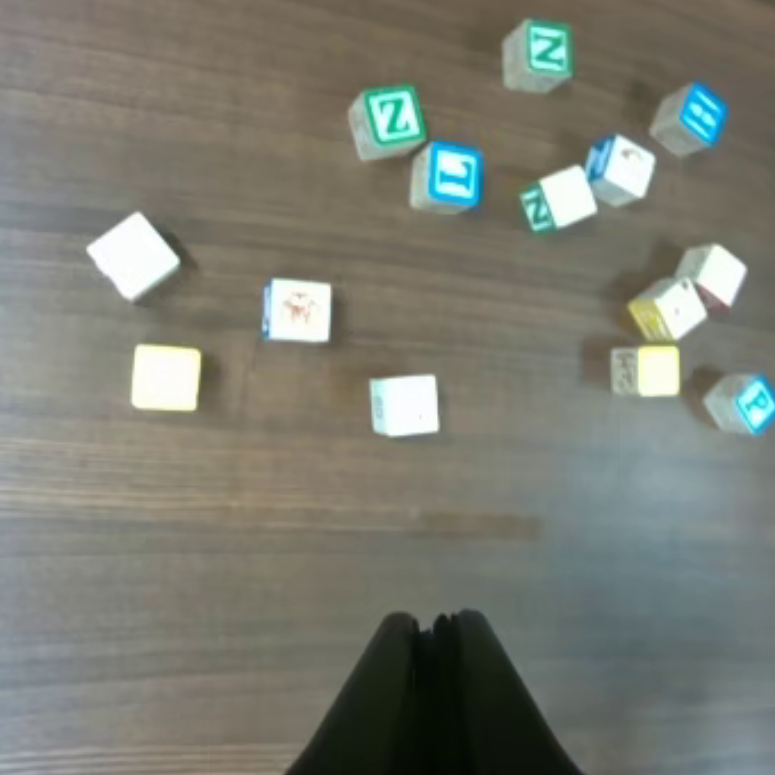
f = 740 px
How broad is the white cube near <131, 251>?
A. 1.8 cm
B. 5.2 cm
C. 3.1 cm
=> C
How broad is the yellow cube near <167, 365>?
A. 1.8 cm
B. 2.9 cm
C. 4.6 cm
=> B
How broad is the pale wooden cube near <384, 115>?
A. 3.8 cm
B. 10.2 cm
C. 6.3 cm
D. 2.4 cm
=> A
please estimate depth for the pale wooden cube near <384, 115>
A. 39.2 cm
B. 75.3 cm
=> A
